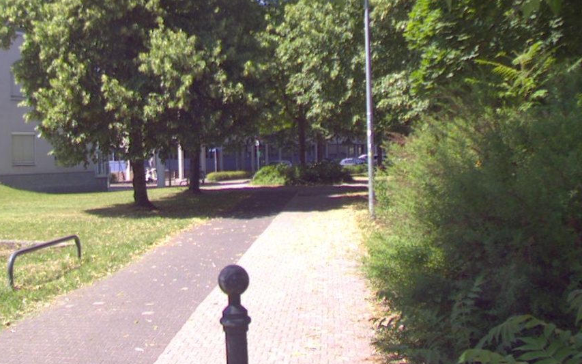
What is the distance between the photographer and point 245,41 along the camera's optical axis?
17.5 metres

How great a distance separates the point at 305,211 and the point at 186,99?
4556 mm

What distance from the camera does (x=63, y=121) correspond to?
51.2ft

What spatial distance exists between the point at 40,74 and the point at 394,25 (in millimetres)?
9022

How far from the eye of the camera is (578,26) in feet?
43.6

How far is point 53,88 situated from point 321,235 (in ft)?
29.2

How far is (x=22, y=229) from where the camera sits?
13.6m

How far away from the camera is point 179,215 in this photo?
17.2 metres

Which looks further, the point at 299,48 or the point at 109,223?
the point at 299,48

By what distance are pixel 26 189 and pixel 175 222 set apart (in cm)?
1887

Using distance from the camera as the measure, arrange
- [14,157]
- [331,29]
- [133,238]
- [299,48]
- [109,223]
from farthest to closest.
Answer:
1. [14,157]
2. [299,48]
3. [331,29]
4. [109,223]
5. [133,238]

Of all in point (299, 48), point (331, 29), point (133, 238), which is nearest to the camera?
point (133, 238)

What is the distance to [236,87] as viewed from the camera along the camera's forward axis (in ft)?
54.1

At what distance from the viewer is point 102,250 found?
980cm

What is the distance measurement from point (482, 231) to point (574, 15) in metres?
11.0

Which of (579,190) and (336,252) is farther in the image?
(336,252)

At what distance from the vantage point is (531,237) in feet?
12.0

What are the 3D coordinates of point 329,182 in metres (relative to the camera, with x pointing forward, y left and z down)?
(32.00, -1.62, 0.02)

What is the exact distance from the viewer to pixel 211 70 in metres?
16.4

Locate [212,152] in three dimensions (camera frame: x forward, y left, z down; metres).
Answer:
(19.81, 2.31, -0.83)

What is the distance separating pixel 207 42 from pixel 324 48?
285 centimetres

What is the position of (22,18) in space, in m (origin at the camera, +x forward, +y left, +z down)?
(16.10, 6.71, -3.99)

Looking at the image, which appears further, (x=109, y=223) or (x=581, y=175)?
(x=109, y=223)
